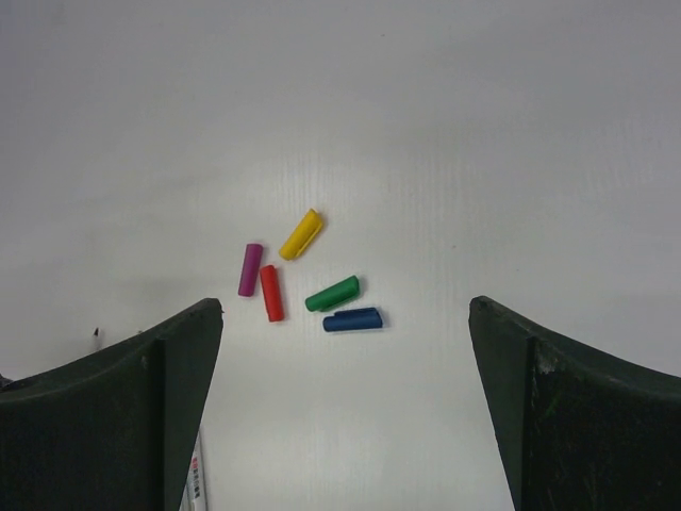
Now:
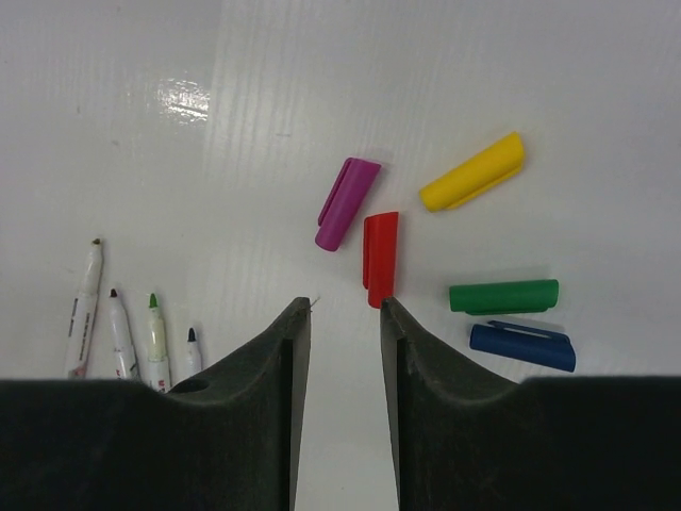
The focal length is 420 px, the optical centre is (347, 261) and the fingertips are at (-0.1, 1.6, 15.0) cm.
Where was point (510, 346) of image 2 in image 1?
[345, 323]
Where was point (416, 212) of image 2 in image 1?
[285, 265]
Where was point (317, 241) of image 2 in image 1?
[238, 292]
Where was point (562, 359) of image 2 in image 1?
[372, 320]
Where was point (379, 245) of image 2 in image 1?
[267, 285]
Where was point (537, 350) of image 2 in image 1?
[359, 320]
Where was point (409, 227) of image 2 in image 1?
[284, 274]
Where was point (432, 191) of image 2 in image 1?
[284, 248]
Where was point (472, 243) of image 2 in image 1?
[314, 272]
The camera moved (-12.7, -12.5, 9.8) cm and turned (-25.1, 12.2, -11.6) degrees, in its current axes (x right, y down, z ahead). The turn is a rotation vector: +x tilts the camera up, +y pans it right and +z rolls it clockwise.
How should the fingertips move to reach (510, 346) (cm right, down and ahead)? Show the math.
Match in image 1: (345, 323)
Lens distortion: small
Corrected for the turn = (345, 323) rotated by (25.1, -12.2, 11.6) degrees = (258, 123)
Shift in x = 258 - 510 = -252 px
Pixels from centre = 258 - 347 = -89 px
Depth = (focal length * move right - pixels from centre * move ahead) / shift = (420 * (-12.7) - (-89) * 9.8) / (-252) = (-5334 - (-872.2)) / (-252) = -4461.8 / (-252) = 17.7 cm
Right of the camera = (x - centre x) * depth / focal length = (510 - 347) * 17.7 / 420 = 6.9 cm
Down from the camera = (y - centre y) * depth / focal length = (346 - 261) * 17.7 / 420 = 3.6 cm
Offset = (right, down, depth) - fingertips = (6.9, 3.6, 17.7) - (-0.1, 1.6, 15.0) = (7.0, 2.0, 2.7) cm
If I closed now, would that point be between the fingertips? no
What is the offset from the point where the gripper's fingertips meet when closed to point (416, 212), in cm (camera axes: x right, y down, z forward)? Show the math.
Match in image 1: (285, 265)
Lens distortion: small
Corrected for the turn = (285, 265) rotated by (25.1, -12.2, 11.6) degrees = (197, 38)
Shift in x = 197 - 416 = -219 px
Pixels from centre = 197 - 347 = -150 px
Depth = (focal length * move right - pixels from centre * move ahead) / shift = (420 * (-12.7) - (-150) * 9.8) / (-219) = (-5334 - (-1470)) / (-219) = -3864 / (-219) = 17.6 cm
Right of the camera = (x - centre x) * depth / focal length = (416 - 347) * 17.6 / 420 = 2.9 cm
Down from the camera = (y - centre y) * depth / focal length = (212 - 261) * 17.6 / 420 = -2.1 cm
Offset = (right, down, depth) - fingertips = (2.9, -2.1, 17.6) - (-0.1, 1.6, 15.0) = (3.0, -3.7, 2.6) cm
If I closed now, would that point be between the fingertips? no
